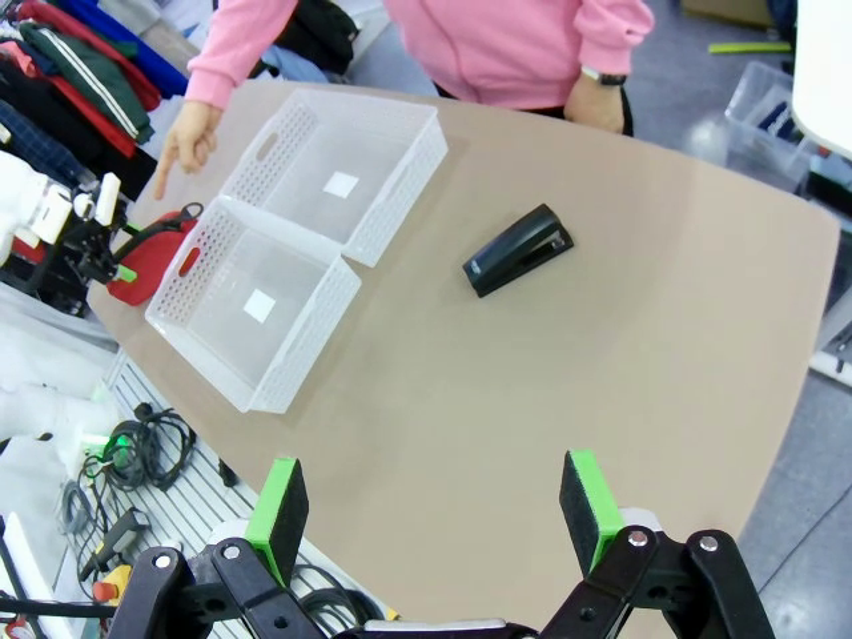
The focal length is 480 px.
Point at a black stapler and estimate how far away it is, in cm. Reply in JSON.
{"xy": [537, 238], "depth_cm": 47.4}
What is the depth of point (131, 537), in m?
0.76
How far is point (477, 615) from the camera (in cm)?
41.2
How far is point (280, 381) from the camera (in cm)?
53.8
